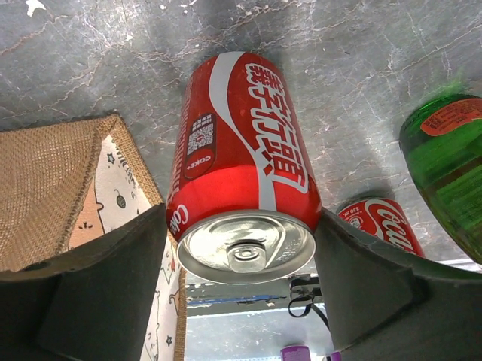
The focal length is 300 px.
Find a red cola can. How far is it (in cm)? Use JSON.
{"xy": [243, 212], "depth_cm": 9.3}
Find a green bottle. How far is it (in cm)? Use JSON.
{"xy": [440, 135], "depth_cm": 18.2}
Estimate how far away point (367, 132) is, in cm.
22.1
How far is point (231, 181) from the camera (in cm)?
9.6
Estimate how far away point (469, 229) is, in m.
0.159
